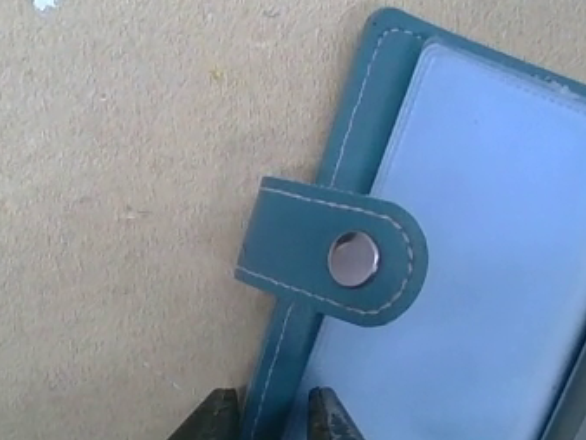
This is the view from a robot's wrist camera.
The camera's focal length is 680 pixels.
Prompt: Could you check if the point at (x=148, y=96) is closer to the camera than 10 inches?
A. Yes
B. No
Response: A.

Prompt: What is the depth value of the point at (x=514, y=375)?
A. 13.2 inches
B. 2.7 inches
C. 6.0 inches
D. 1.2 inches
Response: C.

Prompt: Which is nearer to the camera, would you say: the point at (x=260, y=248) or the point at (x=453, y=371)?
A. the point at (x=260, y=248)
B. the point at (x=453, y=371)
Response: A.

